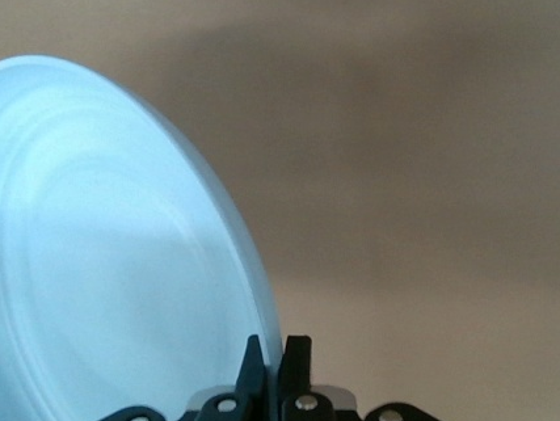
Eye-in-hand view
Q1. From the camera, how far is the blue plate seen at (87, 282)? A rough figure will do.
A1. Roughly 9 inches.

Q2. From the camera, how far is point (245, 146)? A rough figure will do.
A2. Roughly 16 inches.

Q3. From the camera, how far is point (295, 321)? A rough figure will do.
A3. Roughly 18 inches.

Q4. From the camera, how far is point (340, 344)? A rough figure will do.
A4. Roughly 18 inches.

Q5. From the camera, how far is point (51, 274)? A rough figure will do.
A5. Roughly 9 inches.

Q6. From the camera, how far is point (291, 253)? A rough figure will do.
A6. Roughly 17 inches.

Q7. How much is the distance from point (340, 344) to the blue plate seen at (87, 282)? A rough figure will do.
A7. I get 11 inches.

